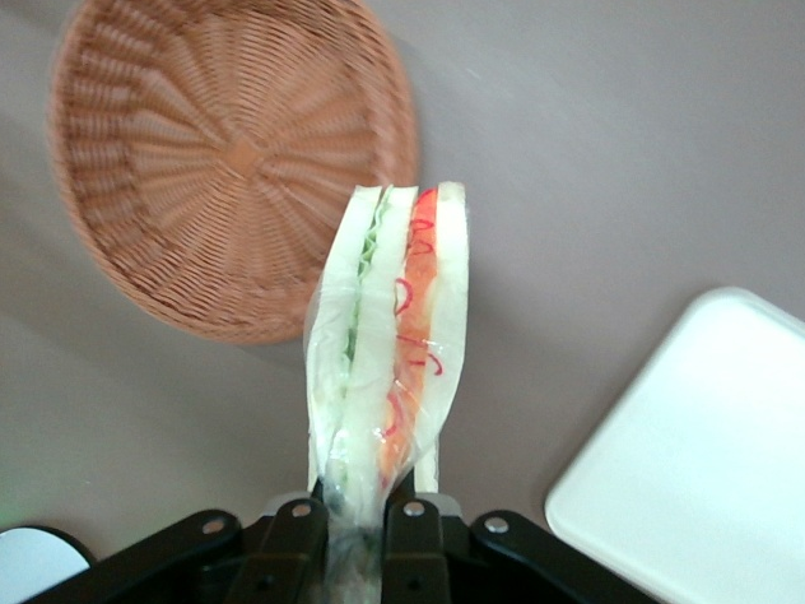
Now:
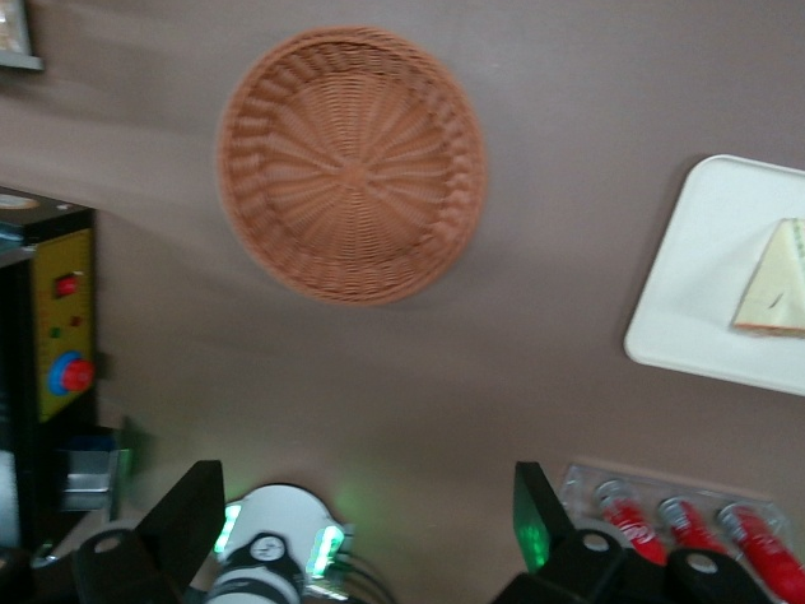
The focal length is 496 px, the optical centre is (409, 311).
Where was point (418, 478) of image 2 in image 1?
hidden
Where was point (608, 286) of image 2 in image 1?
[544, 418]
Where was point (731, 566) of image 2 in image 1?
on the gripper
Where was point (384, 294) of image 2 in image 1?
[229, 331]
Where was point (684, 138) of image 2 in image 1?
[700, 254]
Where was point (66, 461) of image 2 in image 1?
out of view
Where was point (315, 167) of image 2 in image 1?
[198, 132]
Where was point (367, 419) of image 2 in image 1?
[186, 485]
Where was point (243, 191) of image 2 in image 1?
[86, 130]
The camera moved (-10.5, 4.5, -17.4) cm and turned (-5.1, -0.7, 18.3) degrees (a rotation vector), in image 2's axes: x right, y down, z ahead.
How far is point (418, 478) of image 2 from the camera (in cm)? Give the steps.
In image 1: hidden, so can't triangulate
Depth by eye ~ 74.0 cm
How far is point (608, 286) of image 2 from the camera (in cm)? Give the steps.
In image 1: (544, 418)
Lens distortion: small
With the camera's turn undone = (544, 418) rotated by (5.1, 0.7, -18.3) degrees = (569, 326)
Shift in y = 326 - 286 = 40 px
Pixels from centre = 326 - 311 = 15 px
Depth = (focal length * move down - pixels from centre * move ahead) / shift = (496 * 4.5 - 15 * (-17.4)) / 40 = (2232 - (-261)) / 40 = 2493 / 40 = 62.3 cm
